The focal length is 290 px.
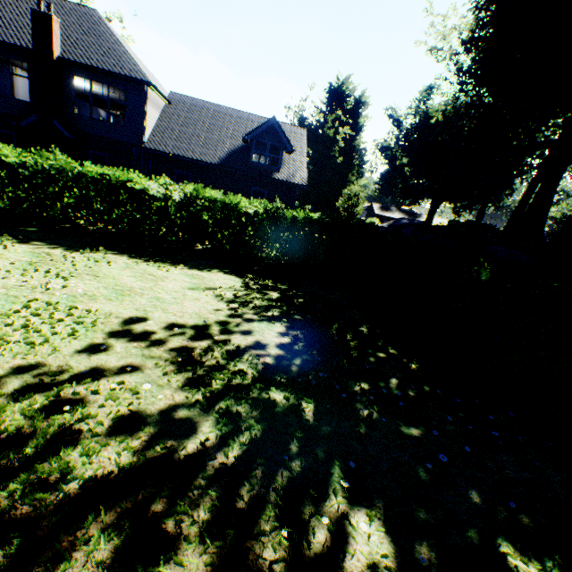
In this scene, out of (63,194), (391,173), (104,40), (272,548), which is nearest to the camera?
(272,548)

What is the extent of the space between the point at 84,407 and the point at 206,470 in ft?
5.64

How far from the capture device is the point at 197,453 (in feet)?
10.4

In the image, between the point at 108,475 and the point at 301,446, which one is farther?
the point at 301,446

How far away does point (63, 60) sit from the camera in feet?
51.1

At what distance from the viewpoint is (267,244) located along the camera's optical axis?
11.1m

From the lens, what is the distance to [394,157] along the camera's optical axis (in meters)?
58.6

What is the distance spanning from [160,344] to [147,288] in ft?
8.24

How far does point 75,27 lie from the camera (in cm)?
1750

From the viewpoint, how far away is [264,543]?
2.51m

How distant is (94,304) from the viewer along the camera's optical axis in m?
5.80

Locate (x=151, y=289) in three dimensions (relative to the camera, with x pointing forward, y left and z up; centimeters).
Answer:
(695, 327, -8)

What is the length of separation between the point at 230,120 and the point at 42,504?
2364cm

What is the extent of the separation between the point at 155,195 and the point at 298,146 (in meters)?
15.4

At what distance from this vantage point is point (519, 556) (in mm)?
2869

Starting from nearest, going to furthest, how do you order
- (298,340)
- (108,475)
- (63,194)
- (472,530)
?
(108,475)
(472,530)
(298,340)
(63,194)

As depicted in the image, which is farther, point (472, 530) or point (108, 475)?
point (472, 530)

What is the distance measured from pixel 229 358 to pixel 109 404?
6.21 ft

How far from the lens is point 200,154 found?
18.5 m

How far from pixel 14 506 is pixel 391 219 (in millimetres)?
72600

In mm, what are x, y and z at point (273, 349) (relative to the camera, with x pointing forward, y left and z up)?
(5562, 252, -1225)

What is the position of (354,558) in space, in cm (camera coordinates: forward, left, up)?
(254, -61, -242)

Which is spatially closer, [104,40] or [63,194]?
[63,194]
